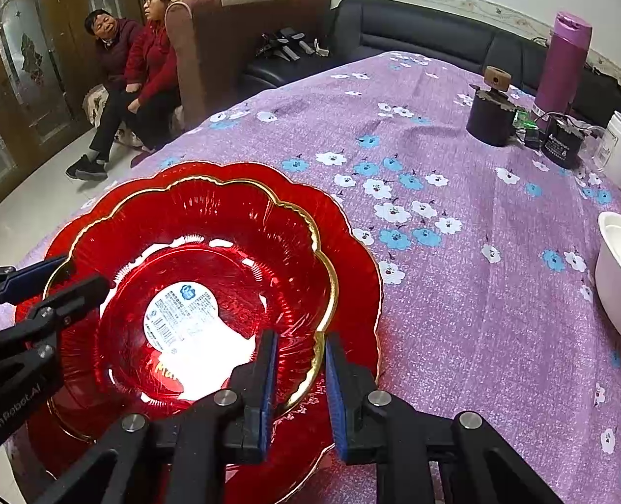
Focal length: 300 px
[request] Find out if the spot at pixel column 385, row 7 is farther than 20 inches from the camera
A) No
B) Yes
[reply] B) Yes
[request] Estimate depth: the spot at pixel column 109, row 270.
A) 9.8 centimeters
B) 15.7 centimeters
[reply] B) 15.7 centimeters
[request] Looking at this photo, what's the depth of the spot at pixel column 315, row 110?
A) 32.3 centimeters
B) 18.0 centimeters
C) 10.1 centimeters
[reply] A) 32.3 centimeters
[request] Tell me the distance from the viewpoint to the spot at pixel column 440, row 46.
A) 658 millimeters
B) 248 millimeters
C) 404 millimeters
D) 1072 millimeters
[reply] D) 1072 millimeters
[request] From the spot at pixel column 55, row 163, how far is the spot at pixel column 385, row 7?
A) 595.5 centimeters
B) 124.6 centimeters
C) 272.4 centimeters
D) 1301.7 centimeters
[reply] C) 272.4 centimeters
